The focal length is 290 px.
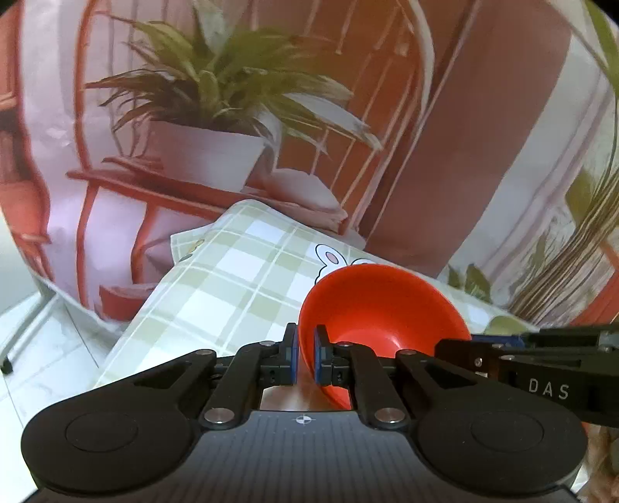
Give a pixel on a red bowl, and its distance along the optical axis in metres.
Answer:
[383, 306], 0.195 metres

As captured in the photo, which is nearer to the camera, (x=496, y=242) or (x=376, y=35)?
(x=376, y=35)

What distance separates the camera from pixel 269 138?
0.282 m

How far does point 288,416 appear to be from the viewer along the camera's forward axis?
6.0 centimetres

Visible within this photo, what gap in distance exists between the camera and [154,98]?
0.252 metres

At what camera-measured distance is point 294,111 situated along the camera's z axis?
0.832ft

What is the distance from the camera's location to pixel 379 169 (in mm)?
285

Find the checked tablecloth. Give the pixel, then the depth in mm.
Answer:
[232, 279], 235 mm

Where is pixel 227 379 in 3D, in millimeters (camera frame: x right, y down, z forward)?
(-22, 34, 75)

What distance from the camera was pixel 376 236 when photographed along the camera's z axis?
1.146 feet

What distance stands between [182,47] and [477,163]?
1.050 ft

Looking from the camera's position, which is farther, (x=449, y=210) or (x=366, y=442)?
(x=449, y=210)

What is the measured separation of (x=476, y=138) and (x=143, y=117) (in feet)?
1.186

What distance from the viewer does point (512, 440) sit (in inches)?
1.57

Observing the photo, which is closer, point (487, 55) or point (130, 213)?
point (487, 55)

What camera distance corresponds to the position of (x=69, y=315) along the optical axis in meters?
0.586

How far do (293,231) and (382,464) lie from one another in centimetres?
28.1

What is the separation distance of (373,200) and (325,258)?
90 mm

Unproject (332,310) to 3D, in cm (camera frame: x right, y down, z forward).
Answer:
(1.9, 3.4, 18.7)

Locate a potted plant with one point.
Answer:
[217, 116]
